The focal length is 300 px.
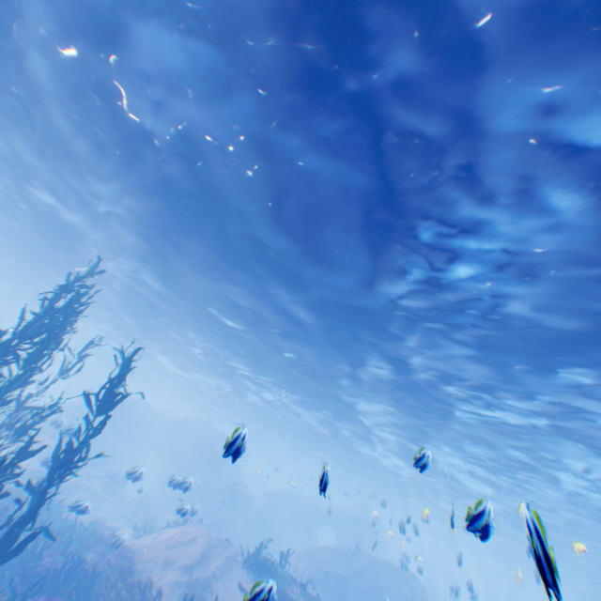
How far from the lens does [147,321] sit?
24.3 m

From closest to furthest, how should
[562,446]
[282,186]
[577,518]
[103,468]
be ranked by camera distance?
[282,186] < [562,446] < [577,518] < [103,468]

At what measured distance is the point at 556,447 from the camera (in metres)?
14.2

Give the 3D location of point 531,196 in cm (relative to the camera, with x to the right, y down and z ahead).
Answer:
(512, -229, 664)

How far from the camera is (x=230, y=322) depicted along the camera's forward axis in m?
18.1

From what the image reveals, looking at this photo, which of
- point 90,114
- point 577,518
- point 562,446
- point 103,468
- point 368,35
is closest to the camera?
point 368,35

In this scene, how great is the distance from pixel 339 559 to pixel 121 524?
619 inches

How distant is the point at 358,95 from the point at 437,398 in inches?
550

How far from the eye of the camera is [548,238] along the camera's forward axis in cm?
718

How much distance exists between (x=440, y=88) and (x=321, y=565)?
1114 inches

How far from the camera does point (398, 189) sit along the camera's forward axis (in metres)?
7.71

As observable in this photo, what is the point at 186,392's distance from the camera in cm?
4128

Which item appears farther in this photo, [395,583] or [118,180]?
[395,583]

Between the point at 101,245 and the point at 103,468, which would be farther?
the point at 103,468

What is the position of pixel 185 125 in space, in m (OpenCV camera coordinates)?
(-3.36, -5.12, 8.79)

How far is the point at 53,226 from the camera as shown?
17.7 m

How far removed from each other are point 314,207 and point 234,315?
9.78 m

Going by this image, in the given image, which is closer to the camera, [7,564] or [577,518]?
[7,564]

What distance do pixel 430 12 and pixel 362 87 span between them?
158cm

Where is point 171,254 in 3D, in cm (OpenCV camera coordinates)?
(-632, -227, 1470)

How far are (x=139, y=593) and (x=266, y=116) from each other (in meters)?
15.4

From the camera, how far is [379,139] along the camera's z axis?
22.9 ft

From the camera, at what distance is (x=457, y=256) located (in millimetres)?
8523
